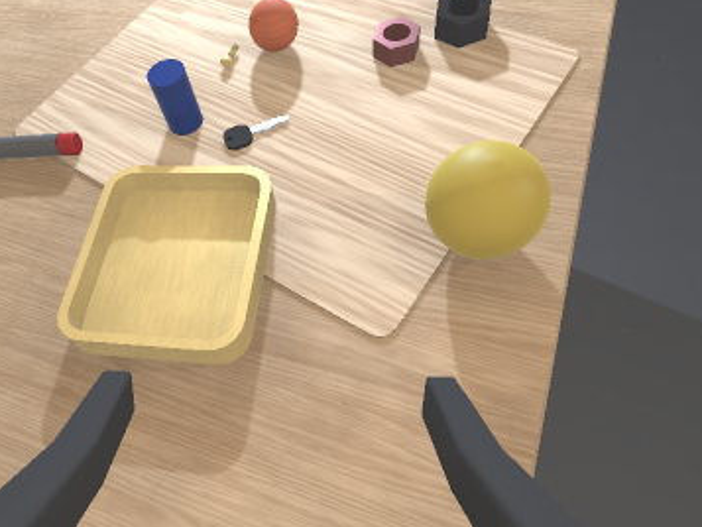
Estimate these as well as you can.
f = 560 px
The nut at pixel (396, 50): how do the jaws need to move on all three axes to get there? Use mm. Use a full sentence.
The end effector reaches the nut at pixel (396, 50) with its fingertips after moving 85 mm right, 86 mm up and 334 mm forward.
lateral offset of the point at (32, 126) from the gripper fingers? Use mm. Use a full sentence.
The sideways correction needed to align the end effector with the point at (32, 126) is 208 mm left.
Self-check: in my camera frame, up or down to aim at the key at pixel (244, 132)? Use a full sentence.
In the wrist camera image, pointing straight at the key at pixel (244, 132) requires the gripper to move up.
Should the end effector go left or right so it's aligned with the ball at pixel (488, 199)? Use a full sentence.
The side of the gripper that the ball at pixel (488, 199) is on is the right.
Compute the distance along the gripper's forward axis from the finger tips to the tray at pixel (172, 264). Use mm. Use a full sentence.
The remaining forward travel before the fingers are even with the tray at pixel (172, 264) is 227 mm.
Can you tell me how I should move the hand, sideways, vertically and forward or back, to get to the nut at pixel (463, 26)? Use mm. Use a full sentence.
Seen from the gripper's frame, the fingertips reach the nut at pixel (463, 26) by moving 133 mm right, 102 mm up and 334 mm forward.
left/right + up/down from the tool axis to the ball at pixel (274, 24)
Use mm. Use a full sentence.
Getting the TCP in line with the ball at pixel (274, 24) takes 6 mm left and 104 mm up.
